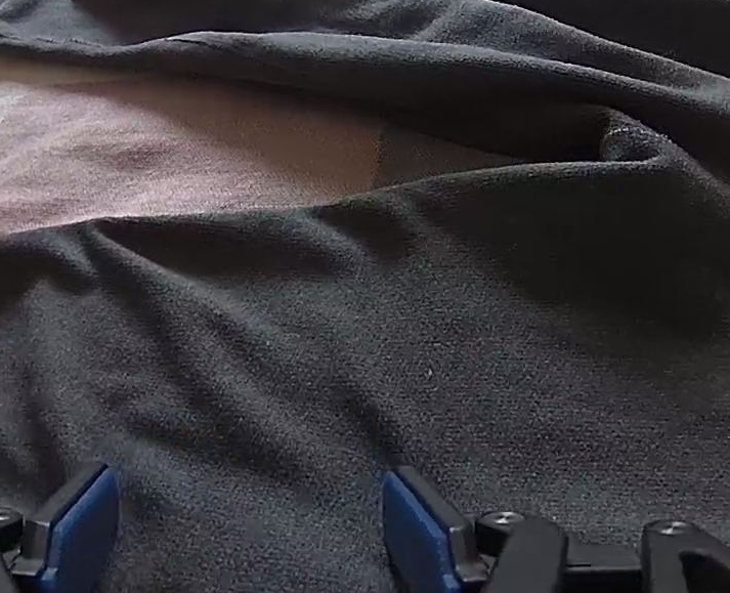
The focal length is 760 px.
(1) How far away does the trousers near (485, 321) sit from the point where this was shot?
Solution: approx. 0.198m
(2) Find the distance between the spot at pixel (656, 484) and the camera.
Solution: approx. 0.163m
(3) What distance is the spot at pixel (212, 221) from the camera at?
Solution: approx. 0.227m
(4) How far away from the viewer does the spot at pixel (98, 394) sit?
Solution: approx. 0.190m
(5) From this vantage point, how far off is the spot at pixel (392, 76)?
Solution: approx. 0.249m
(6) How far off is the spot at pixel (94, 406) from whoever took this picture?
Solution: approx. 0.188m
